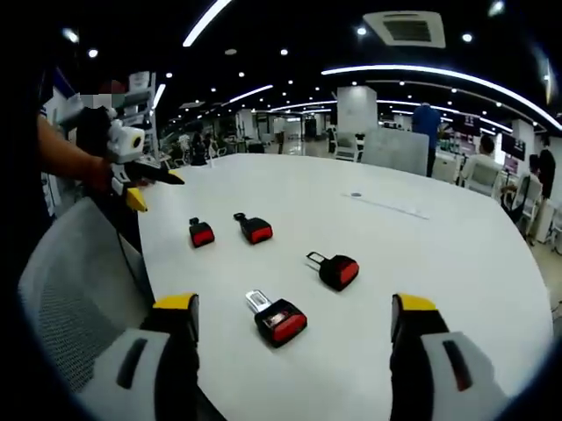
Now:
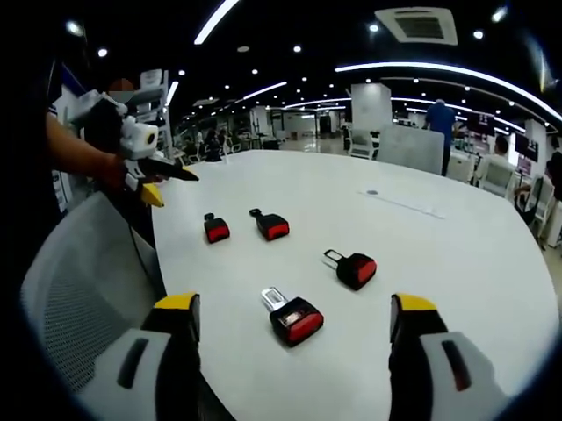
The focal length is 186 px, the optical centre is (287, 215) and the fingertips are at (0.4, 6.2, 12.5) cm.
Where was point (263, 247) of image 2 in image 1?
[247, 251]
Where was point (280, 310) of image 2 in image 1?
[264, 311]
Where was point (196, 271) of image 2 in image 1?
[181, 275]
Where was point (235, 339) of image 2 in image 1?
[222, 341]
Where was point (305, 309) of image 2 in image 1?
[288, 310]
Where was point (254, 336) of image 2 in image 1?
[240, 337]
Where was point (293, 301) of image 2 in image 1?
[277, 302]
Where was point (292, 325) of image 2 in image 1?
[276, 326]
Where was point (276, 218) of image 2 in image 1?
[259, 222]
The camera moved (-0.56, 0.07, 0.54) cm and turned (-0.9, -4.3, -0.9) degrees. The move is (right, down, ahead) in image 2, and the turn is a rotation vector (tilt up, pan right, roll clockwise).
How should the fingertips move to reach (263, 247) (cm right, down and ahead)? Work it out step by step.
In image 1: (247, 251)
Lens distortion: small
With the camera's turn undone = (247, 251) rotated by (0.9, 4.3, 0.9) degrees = (261, 247)
Disparity in x = 261 - 263 = -2 px, too small to triangulate
Depth by eye ≈ 34.5 cm
Right of the camera = (x - centre x) × depth / focal length = (263 - 287) × 34.5 / 186 = -4.5 cm
Down from the camera = (y - centre y) × depth / focal length = (247 - 215) × 34.5 / 186 = 5.9 cm
From the fingertips = (right, down, depth) - fingertips = (-4.5, 5.9, 34.5) - (0.4, 6.2, 12.5) = (-4.9, -0.3, 22.0) cm
Between the fingers? no
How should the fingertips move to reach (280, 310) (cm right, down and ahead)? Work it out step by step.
In image 1: (264, 311)
Lens distortion: small
With the camera's turn undone = (264, 311) rotated by (0.9, 4.3, 0.9) degrees = (277, 306)
Disparity in y = 306 - 310 = -4 px, too small to triangulate
Depth by eye ≈ 19.2 cm
Right of the camera ≈ -0.8 cm
Down from the camera ≈ 10.7 cm
From the fingertips = (right, down, depth) - fingertips = (-0.8, 10.7, 19.2) - (0.4, 6.2, 12.5) = (-1.2, 4.5, 6.7) cm
Between the fingers? no
